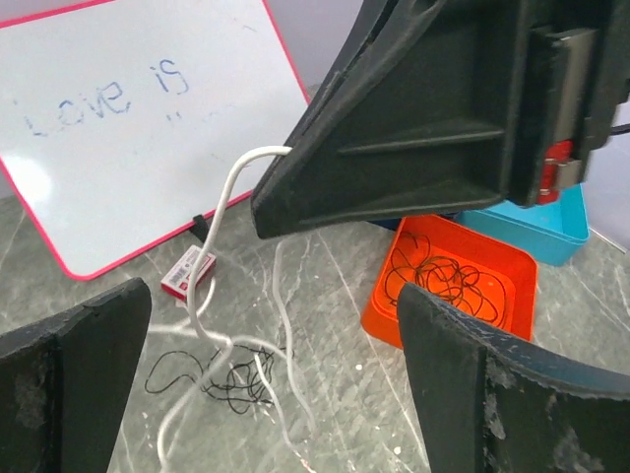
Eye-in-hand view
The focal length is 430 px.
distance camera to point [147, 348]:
46.6 centimetres.
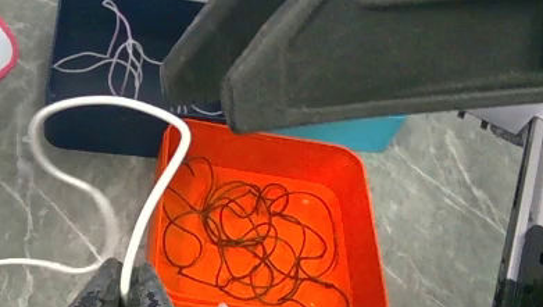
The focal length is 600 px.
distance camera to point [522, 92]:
13.8 centimetres.
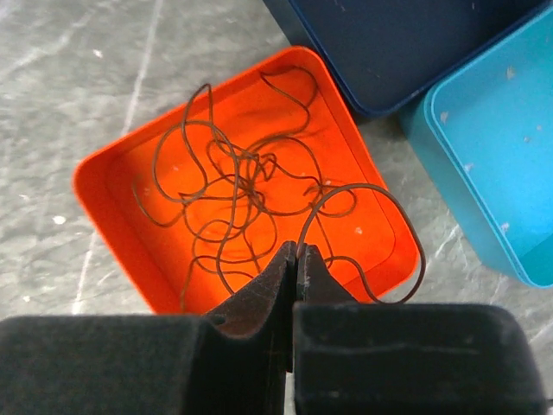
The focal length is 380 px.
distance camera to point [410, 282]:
32.5 centimetres.
